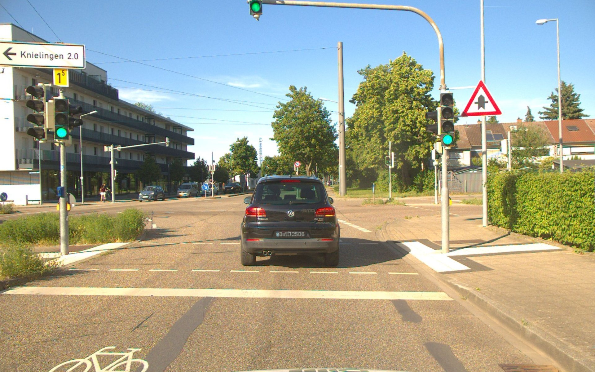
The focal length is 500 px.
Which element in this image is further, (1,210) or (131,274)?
(1,210)

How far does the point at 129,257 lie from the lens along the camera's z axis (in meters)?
10.4

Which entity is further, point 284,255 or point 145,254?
point 145,254

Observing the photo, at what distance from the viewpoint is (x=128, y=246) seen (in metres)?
12.0

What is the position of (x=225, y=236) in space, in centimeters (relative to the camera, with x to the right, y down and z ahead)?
(-220, 147, 1426)

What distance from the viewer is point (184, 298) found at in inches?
265

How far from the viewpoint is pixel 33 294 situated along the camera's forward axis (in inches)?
260

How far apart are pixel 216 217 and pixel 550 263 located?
15505 millimetres

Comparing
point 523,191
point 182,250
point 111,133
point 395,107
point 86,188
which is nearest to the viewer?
point 182,250

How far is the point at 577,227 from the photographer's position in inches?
397

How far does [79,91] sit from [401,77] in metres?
39.0

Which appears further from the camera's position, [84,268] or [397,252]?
[397,252]

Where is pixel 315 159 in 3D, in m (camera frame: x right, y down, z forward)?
(1.60, -2.77, 61.12)

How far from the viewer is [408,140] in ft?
131

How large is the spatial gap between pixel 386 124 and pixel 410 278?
3264 cm

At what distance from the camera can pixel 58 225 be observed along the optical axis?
521 inches

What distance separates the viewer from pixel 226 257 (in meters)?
10.4

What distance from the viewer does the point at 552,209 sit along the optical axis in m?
11.1

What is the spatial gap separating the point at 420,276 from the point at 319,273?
1.71 meters

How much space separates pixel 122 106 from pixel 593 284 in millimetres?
70794

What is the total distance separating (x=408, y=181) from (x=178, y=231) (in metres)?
30.4

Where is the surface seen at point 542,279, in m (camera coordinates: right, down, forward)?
(3.49, 1.34, 7.29)

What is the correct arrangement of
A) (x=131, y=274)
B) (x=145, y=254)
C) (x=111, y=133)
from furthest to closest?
(x=111, y=133), (x=145, y=254), (x=131, y=274)
